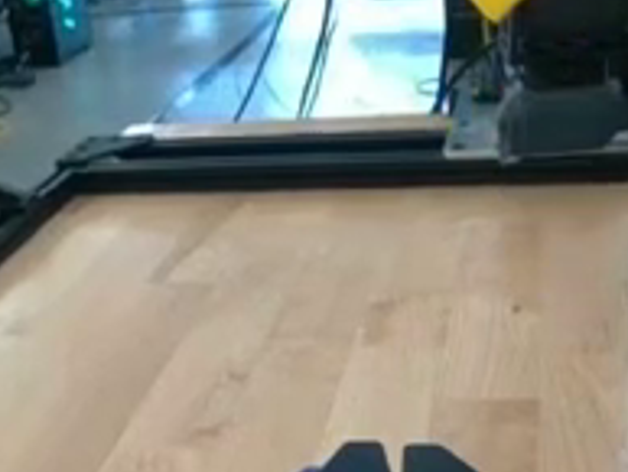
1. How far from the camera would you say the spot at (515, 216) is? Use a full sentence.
In camera coordinates, the spot at (515, 216) has a depth of 68.3cm.
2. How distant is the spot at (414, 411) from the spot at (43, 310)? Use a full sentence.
Between the spot at (43, 310) and the spot at (414, 411), the distance is 25.1cm.
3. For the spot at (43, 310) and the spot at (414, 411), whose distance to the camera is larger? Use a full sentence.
Depth comparison of the spot at (43, 310) and the spot at (414, 411): the farther is the spot at (43, 310).
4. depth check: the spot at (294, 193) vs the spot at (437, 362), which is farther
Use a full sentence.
From the camera's viewpoint, the farther of the spot at (294, 193) and the spot at (437, 362) is the spot at (294, 193).
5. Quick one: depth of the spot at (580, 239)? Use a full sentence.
The camera depth at the spot at (580, 239) is 64.0cm.
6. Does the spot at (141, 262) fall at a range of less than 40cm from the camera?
no
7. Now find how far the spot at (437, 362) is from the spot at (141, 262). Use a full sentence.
The estimated distance from the spot at (437, 362) to the spot at (141, 262) is 23.6cm.
